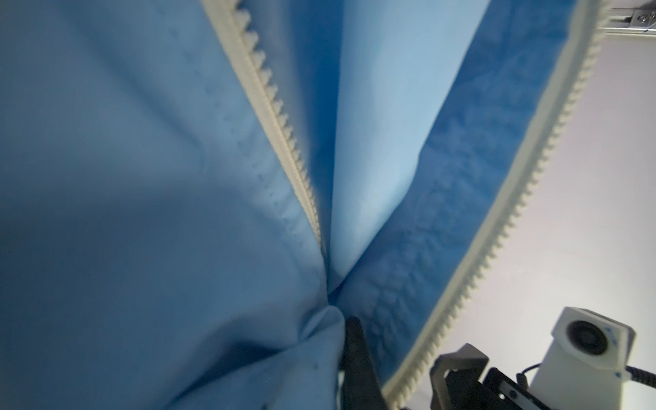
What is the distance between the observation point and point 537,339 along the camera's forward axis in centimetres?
56.0

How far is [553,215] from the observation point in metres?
0.52

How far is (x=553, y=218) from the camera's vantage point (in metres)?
0.52

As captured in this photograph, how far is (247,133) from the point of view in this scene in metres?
0.06

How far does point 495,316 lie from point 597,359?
531mm

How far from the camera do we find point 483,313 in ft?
1.96

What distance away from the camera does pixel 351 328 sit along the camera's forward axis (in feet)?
0.27

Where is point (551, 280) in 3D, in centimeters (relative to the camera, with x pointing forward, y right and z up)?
(53.6, 51.1, -17.2)

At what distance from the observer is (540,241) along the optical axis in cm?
53.3

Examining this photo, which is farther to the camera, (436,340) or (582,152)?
(582,152)

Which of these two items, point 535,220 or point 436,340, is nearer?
point 436,340

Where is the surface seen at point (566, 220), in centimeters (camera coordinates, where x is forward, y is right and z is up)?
(51.2, 52.1, -3.9)

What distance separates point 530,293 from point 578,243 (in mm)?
145

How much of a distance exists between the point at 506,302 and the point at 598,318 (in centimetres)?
51.8

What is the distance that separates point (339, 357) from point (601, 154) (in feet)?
2.29

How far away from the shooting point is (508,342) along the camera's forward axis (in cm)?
58.5

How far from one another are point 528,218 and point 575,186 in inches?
4.13

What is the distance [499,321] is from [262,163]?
74.5 centimetres

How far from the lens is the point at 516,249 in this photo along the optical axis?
55.2cm

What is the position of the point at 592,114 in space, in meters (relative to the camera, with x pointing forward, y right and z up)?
(0.471, 0.534, 0.167)
